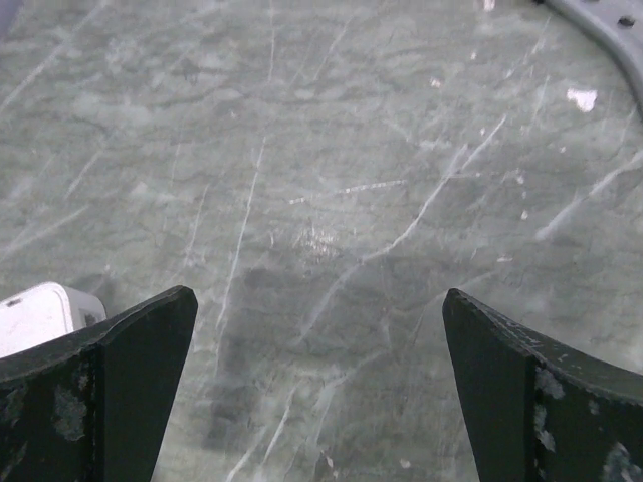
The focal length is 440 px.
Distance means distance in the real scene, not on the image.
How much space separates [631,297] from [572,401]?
0.11 meters

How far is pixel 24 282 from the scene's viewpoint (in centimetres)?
20.4

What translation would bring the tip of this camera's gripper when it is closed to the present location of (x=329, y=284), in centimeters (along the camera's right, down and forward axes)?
(0.4, -0.1, 2.7)

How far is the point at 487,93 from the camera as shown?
19.4cm

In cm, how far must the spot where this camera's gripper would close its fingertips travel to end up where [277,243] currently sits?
4.5

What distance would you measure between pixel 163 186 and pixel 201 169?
20 millimetres

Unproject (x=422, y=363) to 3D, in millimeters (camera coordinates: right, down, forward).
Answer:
(38, 45, 159)

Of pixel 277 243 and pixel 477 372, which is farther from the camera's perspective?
pixel 277 243

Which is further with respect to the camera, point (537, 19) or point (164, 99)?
point (164, 99)

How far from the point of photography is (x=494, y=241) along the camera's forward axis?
17.0cm

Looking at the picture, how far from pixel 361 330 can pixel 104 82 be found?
19.3 cm

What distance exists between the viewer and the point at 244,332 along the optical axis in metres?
0.18

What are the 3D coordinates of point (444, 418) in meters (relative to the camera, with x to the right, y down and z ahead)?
(0.044, 0.063, 0.152)

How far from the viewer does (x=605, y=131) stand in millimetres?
177

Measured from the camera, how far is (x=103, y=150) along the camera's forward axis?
0.22 m

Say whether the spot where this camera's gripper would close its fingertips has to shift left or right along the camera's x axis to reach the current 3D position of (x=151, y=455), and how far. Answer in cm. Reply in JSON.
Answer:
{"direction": "left", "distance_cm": 4.4}

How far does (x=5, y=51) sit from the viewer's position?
0.26m

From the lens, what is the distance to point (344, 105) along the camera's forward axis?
0.674 ft

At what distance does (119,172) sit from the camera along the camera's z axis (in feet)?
0.71

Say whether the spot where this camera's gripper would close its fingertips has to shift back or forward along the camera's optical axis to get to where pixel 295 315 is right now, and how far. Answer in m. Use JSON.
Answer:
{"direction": "forward", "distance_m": 0.025}

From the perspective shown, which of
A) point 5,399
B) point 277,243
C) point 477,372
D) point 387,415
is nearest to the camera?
point 5,399

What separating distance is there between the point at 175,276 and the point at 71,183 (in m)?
0.08

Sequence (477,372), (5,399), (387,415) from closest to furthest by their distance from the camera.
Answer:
(5,399) → (477,372) → (387,415)

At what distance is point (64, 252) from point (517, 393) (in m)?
0.20

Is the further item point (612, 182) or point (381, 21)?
point (381, 21)

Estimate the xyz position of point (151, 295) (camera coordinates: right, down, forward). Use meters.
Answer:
(-0.073, 0.024, 0.189)

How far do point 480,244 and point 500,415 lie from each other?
0.09 m
